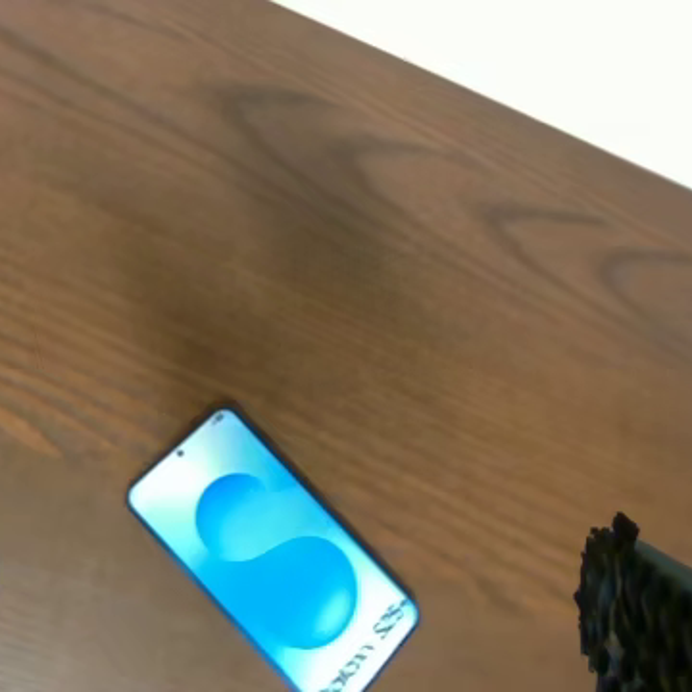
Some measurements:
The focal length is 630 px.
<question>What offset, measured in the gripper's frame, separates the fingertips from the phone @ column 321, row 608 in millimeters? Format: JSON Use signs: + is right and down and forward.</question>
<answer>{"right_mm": 19, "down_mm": 192, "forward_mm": 160}</answer>
